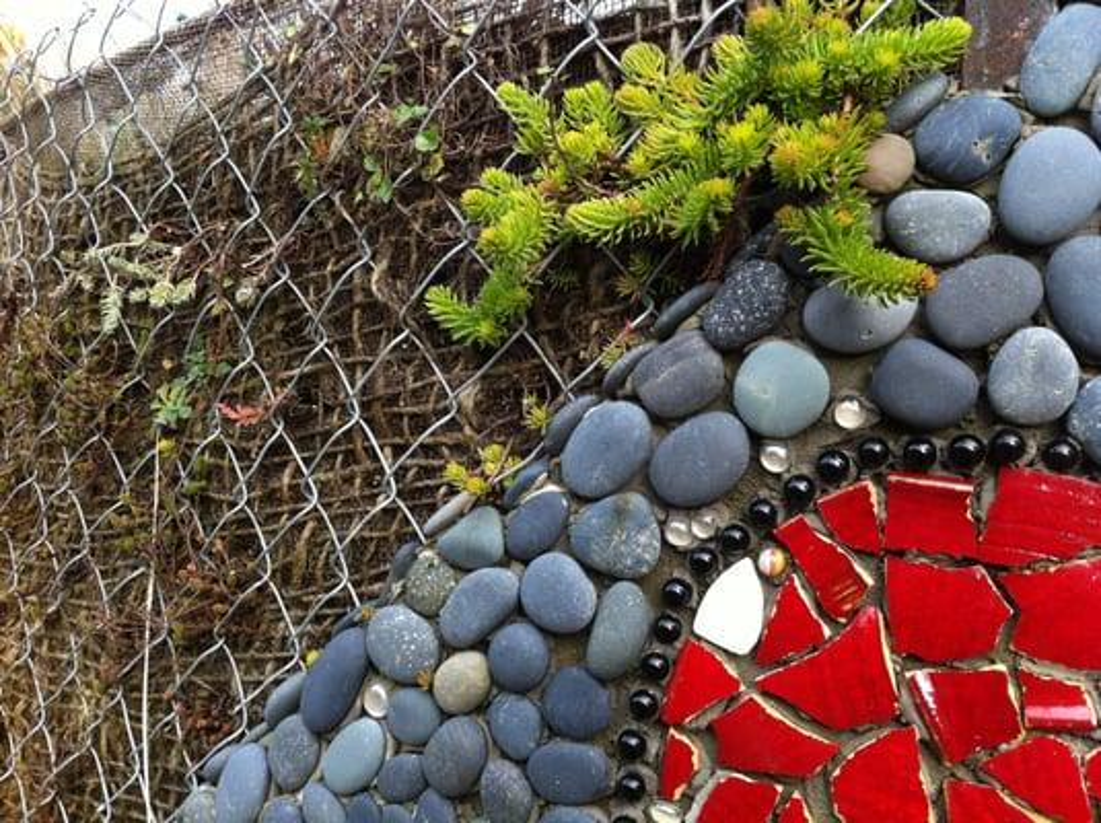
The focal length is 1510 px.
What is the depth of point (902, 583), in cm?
67.1
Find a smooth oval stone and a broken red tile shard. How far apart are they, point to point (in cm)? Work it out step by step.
Smooth oval stone: at (984, 301), depth ~ 65.1 cm
Broken red tile shard: at (842, 677), depth ~ 67.8 cm
Gap in the image plane ~ 17.7 cm
Depth gap = 67.8 - 65.1 = 2.7 cm
Straight-line distance = sqrt(gap in the image plane**2 + depth gap**2) = sqrt(17.7**2 + 2.7**2) = 17.9 cm
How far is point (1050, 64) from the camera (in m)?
0.647
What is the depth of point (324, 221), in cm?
89.1
